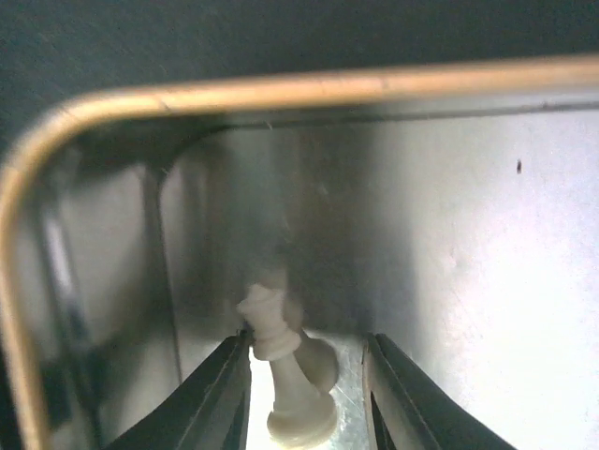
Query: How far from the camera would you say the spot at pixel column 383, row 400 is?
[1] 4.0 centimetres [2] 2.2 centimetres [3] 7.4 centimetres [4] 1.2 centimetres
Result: 3
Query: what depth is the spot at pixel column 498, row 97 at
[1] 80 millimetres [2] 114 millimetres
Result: 1
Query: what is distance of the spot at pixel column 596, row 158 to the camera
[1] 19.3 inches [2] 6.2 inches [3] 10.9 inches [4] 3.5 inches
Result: 4
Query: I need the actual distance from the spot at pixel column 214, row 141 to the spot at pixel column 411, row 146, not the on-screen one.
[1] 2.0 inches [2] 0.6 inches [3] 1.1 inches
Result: 1
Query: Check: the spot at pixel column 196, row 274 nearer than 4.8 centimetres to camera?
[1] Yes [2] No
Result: 2
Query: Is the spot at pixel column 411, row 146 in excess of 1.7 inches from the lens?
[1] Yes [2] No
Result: 1
